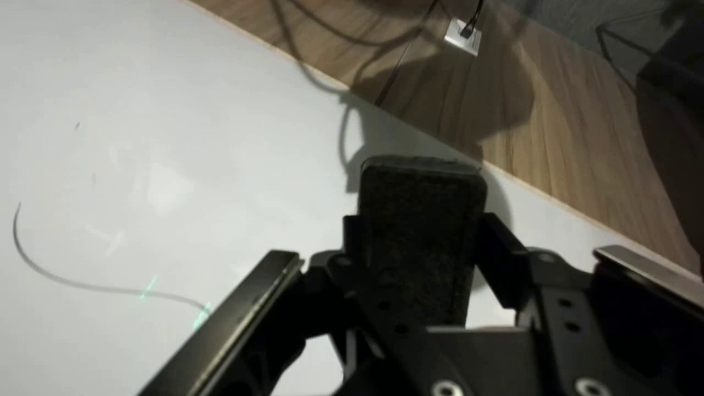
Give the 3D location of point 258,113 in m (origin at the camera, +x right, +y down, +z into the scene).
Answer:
(-0.120, -0.110, 0.520)

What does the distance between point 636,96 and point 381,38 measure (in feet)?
2.811

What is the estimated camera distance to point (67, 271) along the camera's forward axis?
0.318 m

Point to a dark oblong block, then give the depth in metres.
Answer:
(424, 200), 0.168 metres

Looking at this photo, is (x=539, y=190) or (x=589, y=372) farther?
(x=539, y=190)

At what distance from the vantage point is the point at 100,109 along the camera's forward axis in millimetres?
422

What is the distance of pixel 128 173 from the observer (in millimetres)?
388

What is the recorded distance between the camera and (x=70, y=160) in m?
0.374

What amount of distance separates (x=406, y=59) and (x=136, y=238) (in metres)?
0.587

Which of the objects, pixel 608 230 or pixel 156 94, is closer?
pixel 156 94

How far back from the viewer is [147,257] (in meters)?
0.351

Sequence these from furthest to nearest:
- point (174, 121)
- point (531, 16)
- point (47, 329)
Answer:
point (531, 16) > point (174, 121) > point (47, 329)

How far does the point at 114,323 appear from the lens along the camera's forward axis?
308 mm

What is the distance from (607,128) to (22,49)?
1.065 metres

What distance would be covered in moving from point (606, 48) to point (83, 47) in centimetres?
141.9

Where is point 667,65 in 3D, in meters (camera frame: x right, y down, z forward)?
(0.992, -0.417, 1.266)

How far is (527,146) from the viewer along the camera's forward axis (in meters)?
0.732

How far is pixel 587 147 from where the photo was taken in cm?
82.3
